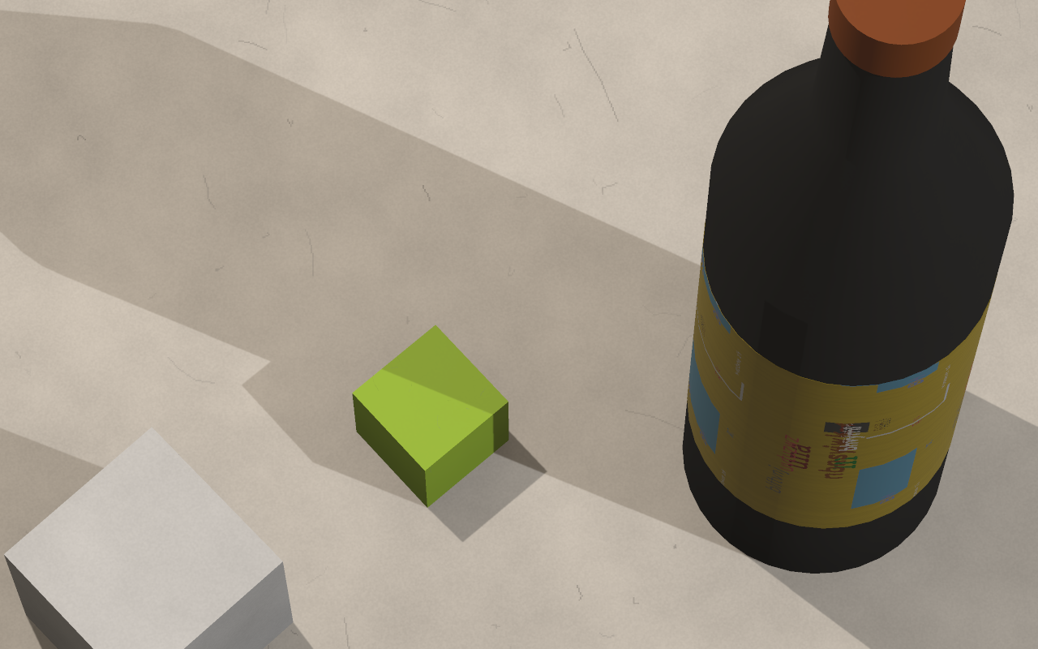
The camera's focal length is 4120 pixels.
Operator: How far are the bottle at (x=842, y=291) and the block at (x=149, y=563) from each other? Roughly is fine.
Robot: approx 232mm
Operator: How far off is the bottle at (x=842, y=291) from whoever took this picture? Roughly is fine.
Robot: I'd estimate 1003mm.
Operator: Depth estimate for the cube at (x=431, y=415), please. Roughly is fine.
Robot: The cube at (x=431, y=415) sits about 1170mm away.
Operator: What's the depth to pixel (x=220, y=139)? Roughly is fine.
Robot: I'd say 1237mm.
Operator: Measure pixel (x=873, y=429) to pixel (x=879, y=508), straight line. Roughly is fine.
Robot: That's roughly 68mm.
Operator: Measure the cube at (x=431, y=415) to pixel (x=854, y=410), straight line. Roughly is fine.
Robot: ~155mm
